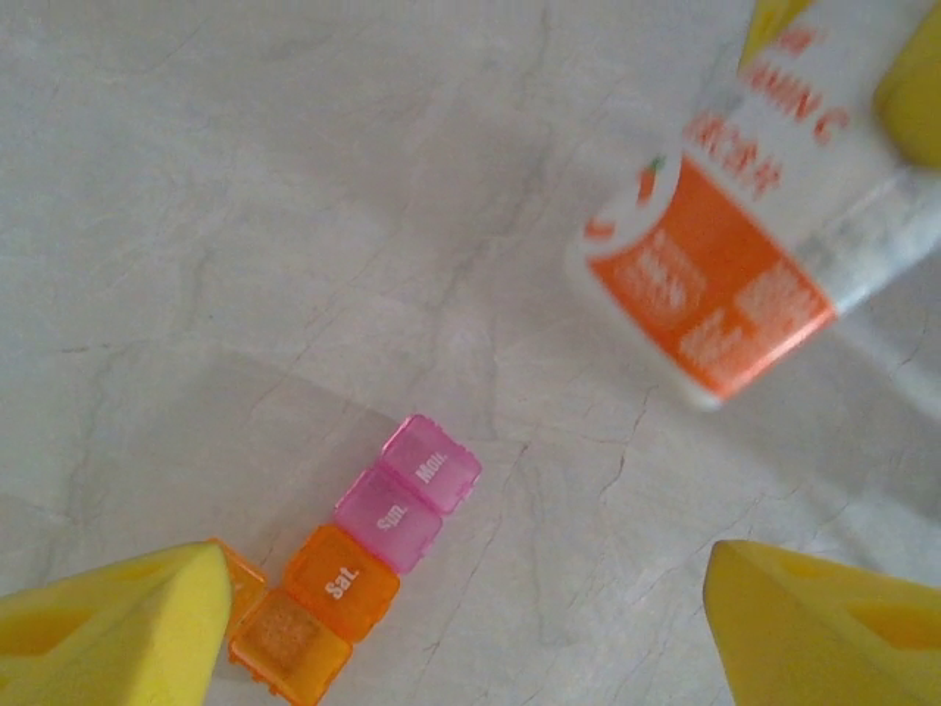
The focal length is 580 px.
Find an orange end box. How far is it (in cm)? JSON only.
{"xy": [334, 577], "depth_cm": 21.7}
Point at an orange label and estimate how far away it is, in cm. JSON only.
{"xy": [710, 287], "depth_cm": 9.1}
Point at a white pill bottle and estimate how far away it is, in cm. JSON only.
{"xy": [782, 209], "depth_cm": 8.4}
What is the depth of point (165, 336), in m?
0.25
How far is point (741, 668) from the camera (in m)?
0.09
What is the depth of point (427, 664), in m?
0.24
